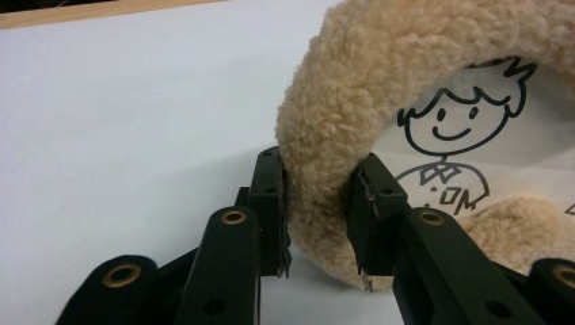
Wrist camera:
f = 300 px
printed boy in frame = yes
